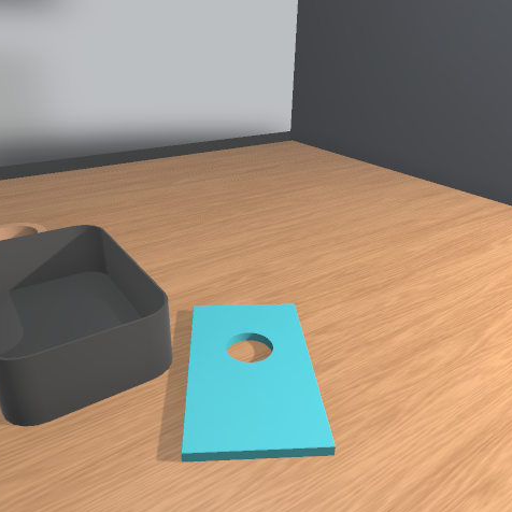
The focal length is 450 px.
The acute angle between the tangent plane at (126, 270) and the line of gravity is 0°.
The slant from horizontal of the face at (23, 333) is 0°.
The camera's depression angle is 27°.
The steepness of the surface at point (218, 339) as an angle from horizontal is 0°.
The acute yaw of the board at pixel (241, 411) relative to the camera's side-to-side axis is 85°.
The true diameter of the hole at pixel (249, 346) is 5 cm.
